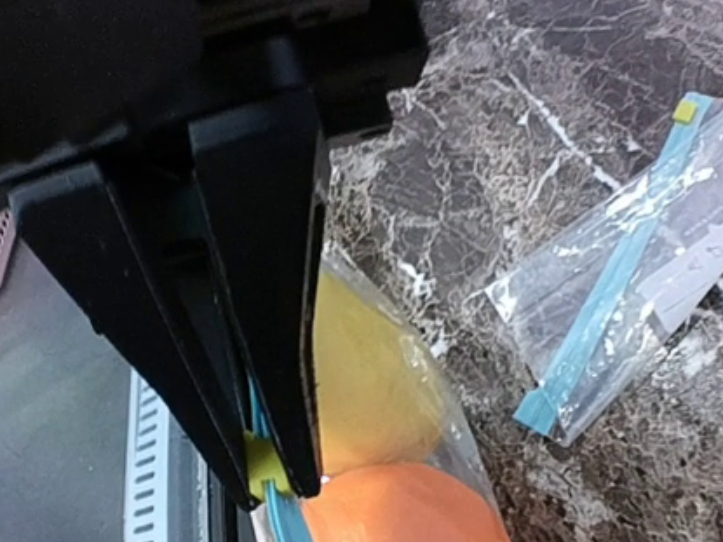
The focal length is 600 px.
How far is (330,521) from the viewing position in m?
0.144

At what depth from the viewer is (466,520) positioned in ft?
0.492

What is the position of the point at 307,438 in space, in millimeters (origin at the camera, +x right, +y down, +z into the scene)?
(-10, 32, 110)

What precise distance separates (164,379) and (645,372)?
0.650 ft

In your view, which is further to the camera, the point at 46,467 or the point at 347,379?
the point at 46,467

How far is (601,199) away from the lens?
0.922 ft

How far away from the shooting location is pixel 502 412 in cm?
25.0

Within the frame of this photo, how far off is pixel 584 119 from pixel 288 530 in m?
0.283

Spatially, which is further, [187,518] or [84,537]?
[84,537]

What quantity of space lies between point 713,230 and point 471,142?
0.160m

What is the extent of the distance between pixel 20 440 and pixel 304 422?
0.429 meters

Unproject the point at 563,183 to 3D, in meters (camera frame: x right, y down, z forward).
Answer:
(0.106, -0.046, 0.299)

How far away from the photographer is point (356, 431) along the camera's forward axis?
0.169 metres

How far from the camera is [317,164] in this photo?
94 millimetres

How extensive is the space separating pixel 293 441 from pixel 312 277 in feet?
0.104

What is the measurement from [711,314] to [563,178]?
0.110 metres

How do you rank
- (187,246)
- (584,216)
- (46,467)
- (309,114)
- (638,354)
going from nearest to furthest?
(309,114) → (187,246) → (638,354) → (584,216) → (46,467)

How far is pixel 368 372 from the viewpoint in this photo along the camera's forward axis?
179 millimetres

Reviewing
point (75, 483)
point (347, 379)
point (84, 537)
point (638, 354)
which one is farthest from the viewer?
point (75, 483)

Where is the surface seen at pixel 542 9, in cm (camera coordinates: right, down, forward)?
(12.9, -18.6, 38.5)

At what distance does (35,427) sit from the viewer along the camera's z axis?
0.419m

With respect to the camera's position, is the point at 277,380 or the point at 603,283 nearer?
the point at 277,380

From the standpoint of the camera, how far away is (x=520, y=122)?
337mm
